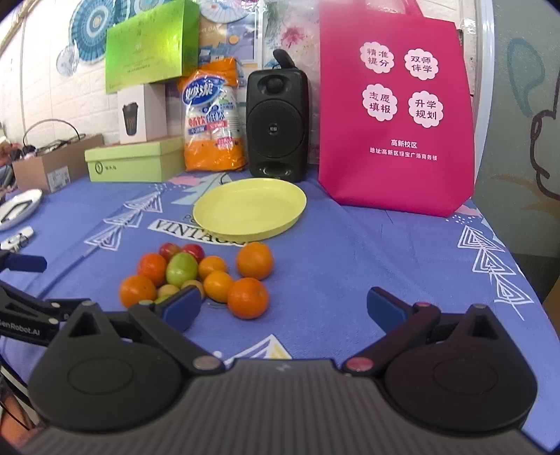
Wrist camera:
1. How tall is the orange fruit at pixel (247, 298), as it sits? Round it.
Around 3 cm.
